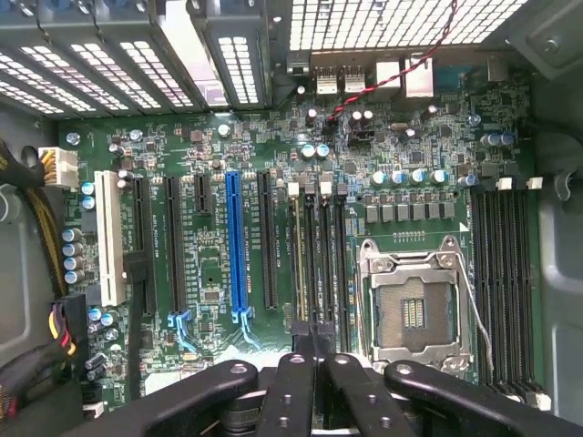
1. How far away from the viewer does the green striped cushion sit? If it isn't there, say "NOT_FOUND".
NOT_FOUND
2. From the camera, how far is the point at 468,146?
24.6 cm
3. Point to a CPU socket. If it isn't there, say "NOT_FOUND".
414,310
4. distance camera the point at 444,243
24.4 cm
